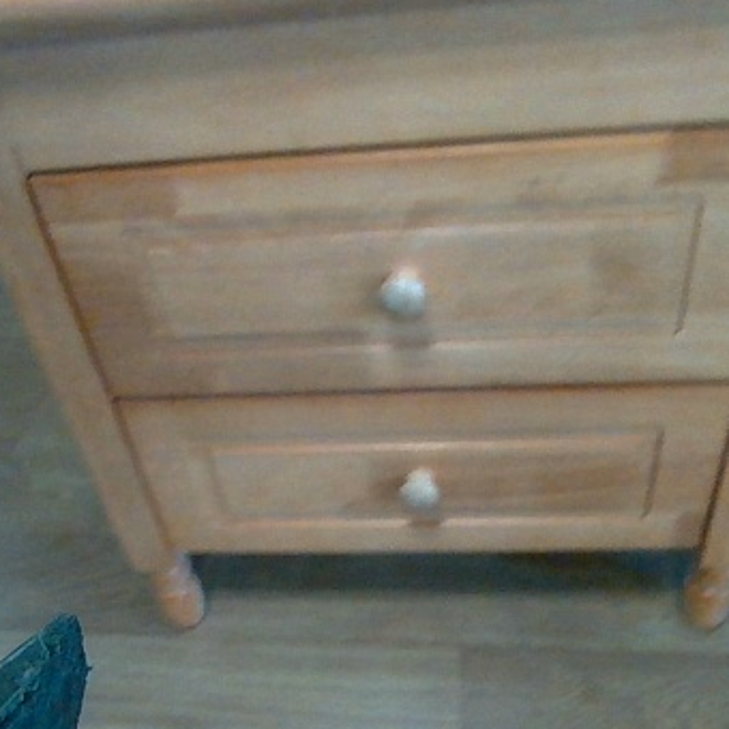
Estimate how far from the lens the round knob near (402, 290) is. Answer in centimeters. 43.7
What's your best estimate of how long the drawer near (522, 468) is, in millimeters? 365
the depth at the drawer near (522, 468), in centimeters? 53.7
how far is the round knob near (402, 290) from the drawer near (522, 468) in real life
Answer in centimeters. 16.0
